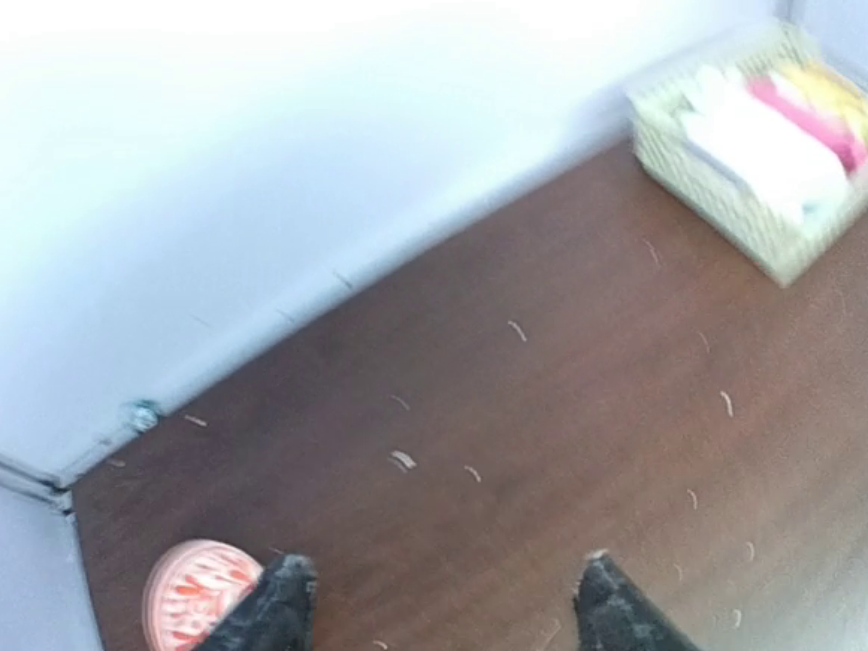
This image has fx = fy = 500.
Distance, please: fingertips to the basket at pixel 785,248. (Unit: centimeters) 39.5
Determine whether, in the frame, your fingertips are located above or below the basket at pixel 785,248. below
